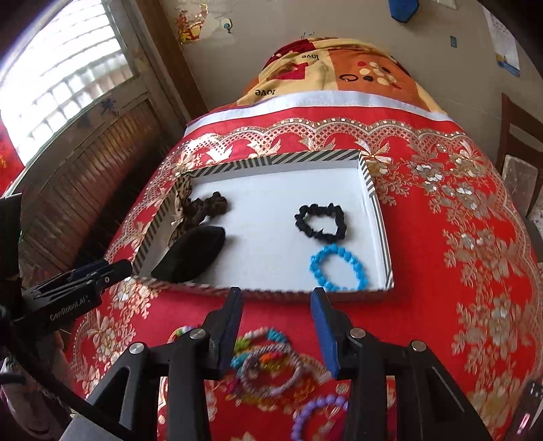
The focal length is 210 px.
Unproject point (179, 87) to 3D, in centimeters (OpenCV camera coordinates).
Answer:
(-37.0, -60.3, 59.9)

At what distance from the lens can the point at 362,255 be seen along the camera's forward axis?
224mm

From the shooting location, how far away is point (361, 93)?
345mm

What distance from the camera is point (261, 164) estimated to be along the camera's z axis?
0.34 metres

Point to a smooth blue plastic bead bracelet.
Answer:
[337, 268]

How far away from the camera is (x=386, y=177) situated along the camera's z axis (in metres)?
0.29

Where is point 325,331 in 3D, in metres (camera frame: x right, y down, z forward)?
(0.023, 0.040, 0.085)

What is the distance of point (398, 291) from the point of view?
0.627ft

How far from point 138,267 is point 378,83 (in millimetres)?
625

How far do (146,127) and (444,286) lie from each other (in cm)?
85.7

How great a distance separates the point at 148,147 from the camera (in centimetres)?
57.9

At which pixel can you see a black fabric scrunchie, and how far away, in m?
(320, 222), 0.265 m

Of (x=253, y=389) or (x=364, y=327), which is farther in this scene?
(x=364, y=327)

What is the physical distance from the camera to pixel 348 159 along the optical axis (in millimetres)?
301

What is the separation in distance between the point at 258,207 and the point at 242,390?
0.799 feet

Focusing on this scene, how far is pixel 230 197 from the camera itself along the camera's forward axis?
0.34 m

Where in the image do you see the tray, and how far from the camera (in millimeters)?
(260, 226), 286 millimeters

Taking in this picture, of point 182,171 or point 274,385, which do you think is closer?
point 274,385

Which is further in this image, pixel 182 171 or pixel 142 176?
pixel 142 176

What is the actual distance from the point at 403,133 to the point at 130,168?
744 millimetres
